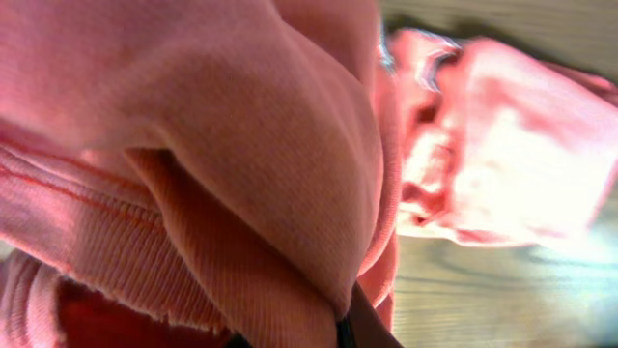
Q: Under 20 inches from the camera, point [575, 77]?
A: Yes
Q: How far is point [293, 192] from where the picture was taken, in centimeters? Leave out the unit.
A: 7.2
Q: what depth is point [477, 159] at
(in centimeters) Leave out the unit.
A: 26.3
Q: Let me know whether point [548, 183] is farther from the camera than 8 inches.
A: Yes
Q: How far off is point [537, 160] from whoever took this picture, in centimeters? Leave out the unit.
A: 26.8
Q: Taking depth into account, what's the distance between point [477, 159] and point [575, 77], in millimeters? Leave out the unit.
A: 100
